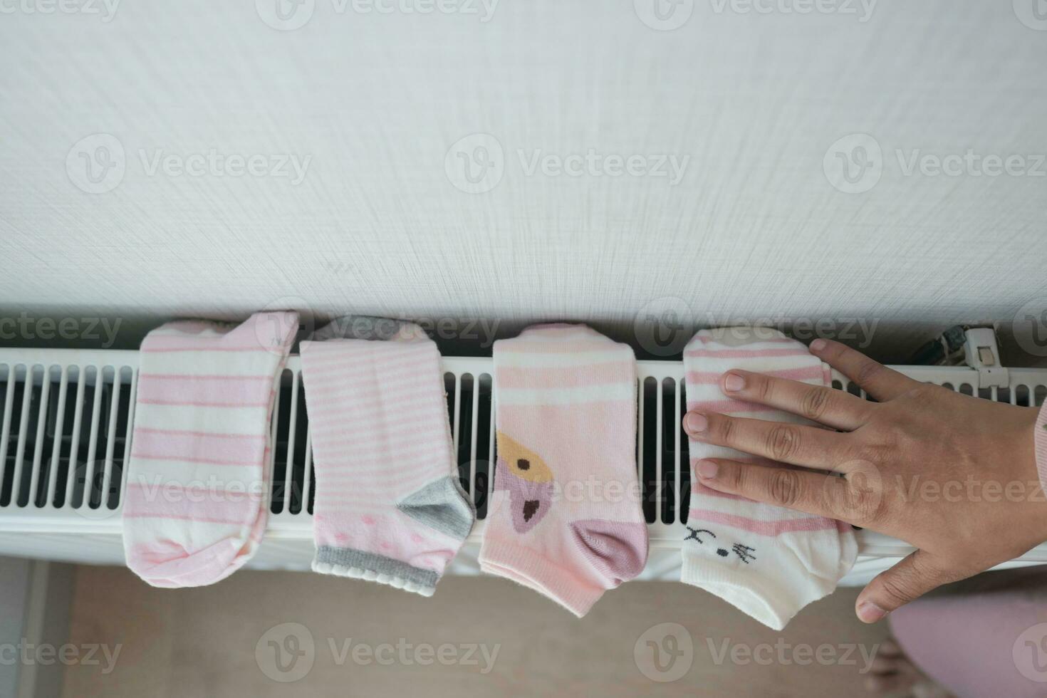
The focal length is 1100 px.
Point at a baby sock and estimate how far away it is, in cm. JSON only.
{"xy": [746, 526], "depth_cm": 52.4}
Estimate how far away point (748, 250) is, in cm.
49.4
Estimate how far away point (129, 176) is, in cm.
45.3
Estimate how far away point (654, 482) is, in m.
0.547
